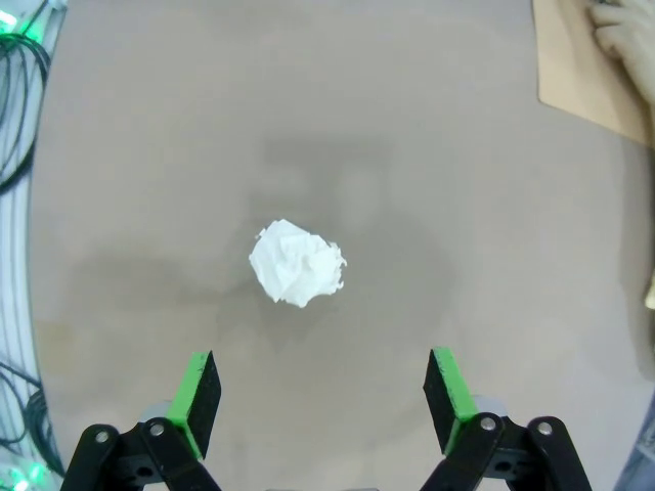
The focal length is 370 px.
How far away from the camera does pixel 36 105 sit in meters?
0.31

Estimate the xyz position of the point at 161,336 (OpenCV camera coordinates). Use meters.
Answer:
(-0.112, 0.054, 0.230)

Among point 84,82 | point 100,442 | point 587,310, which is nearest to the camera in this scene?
point 100,442

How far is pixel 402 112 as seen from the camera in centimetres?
22.4

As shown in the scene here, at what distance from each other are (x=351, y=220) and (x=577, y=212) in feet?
0.58

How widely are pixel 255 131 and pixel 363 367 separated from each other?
16.8 cm

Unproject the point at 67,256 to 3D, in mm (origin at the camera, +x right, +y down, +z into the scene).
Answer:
(-185, 1, 219)

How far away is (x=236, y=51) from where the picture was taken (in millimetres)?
213

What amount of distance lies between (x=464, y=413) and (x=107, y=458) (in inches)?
3.92

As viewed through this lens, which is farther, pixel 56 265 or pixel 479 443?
pixel 56 265

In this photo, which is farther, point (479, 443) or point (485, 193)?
point (485, 193)

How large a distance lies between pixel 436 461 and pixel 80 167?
344mm

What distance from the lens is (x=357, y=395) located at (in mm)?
243

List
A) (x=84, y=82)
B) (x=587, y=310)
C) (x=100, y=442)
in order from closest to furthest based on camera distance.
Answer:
(x=100, y=442)
(x=84, y=82)
(x=587, y=310)

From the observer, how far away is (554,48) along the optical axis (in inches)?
8.84

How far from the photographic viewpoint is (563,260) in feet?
0.80

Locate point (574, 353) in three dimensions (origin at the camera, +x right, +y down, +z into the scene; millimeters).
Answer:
(204, 81, 254)

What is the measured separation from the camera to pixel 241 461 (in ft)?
0.80

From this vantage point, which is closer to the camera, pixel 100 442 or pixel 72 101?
pixel 100 442

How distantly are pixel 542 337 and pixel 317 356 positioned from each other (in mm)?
172

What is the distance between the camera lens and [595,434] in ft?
0.88

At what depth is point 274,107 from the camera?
219mm

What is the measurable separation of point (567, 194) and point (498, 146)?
70 millimetres
